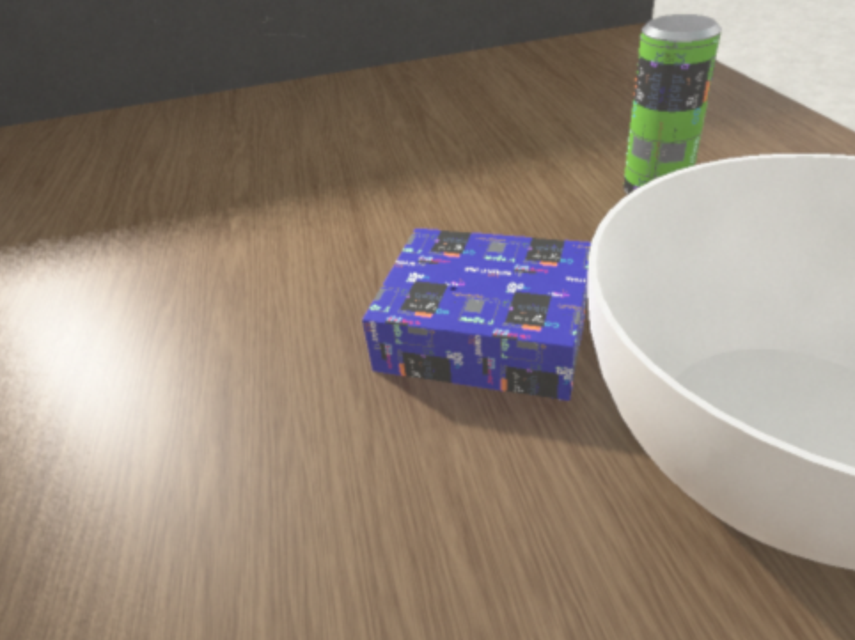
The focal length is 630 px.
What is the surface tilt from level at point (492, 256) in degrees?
0
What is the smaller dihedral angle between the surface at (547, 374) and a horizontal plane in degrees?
90
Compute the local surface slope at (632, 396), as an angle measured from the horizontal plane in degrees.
81
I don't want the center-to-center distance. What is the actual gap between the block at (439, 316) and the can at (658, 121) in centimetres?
12.8
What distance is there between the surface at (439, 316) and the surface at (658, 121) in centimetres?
24.4
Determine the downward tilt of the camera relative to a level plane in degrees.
39
